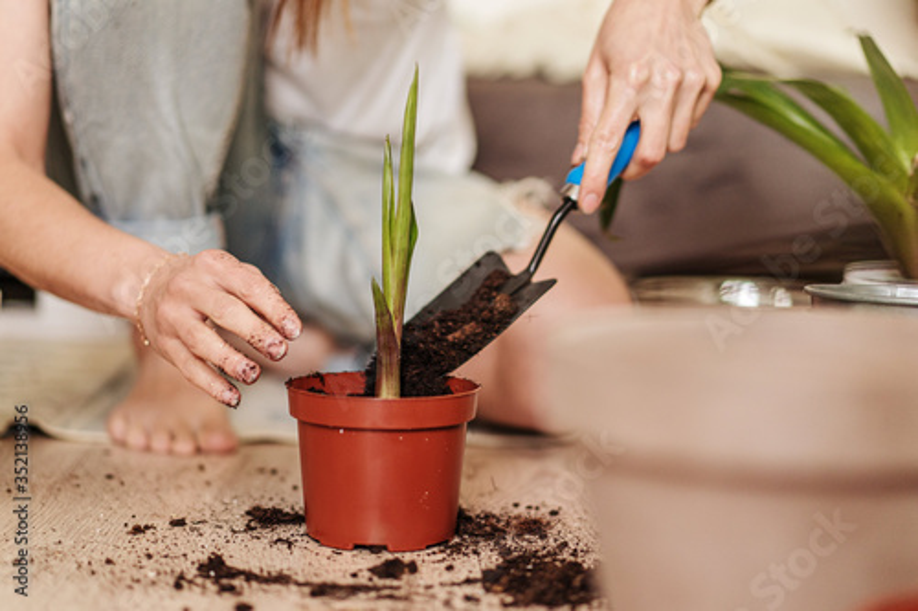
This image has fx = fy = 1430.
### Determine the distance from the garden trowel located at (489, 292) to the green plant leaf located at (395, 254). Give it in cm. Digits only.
10.5

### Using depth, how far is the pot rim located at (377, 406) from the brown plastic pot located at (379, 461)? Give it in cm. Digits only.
4.0

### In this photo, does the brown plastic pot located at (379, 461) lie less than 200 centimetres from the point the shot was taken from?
Yes

